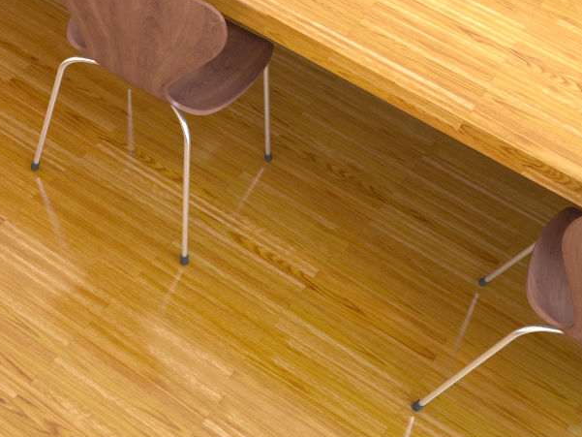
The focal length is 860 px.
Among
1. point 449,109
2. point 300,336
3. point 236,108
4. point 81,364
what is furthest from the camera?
point 236,108

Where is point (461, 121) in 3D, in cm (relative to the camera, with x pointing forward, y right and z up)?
(140, 27, 16)

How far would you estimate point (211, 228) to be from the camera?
190 cm

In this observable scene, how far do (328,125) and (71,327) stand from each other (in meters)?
0.83

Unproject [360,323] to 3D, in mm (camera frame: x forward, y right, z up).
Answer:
(1844, 146, -221)

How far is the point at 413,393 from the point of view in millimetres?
1775

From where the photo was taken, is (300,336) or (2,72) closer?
(300,336)

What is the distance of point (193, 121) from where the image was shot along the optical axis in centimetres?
207

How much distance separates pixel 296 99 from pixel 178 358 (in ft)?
2.58

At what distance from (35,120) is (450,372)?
109 centimetres

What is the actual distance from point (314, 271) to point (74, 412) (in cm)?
60

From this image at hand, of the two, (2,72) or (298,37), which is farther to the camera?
(2,72)

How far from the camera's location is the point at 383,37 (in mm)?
1465

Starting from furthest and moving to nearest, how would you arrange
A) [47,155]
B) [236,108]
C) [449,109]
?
1. [236,108]
2. [47,155]
3. [449,109]

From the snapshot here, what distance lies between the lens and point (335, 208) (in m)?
2.01

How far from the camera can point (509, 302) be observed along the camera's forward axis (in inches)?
76.9

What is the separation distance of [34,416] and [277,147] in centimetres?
86

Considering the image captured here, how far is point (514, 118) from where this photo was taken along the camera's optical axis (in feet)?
4.63

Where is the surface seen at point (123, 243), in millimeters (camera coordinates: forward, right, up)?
(1836, -362, -55)

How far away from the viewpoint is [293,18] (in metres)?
1.45

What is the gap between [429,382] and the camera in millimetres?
1798

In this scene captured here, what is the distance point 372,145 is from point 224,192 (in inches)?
16.2

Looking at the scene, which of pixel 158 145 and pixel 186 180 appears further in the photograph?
pixel 158 145
